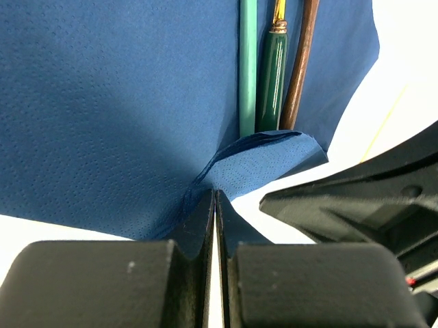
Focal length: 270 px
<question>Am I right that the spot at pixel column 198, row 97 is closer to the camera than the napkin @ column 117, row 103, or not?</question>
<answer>No</answer>
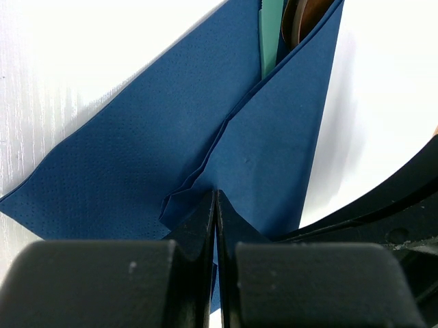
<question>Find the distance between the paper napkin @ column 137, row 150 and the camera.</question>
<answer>It's roughly 121 mm from the lens.</answer>
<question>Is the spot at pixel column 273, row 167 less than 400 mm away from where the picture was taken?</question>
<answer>Yes</answer>
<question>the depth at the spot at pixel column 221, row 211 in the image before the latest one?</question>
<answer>Around 115 mm.</answer>
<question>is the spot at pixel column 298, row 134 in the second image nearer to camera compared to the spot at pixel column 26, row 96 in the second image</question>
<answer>No</answer>
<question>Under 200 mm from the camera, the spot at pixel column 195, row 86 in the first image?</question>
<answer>Yes</answer>
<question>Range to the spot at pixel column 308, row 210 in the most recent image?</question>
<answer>Maybe 208 mm.</answer>
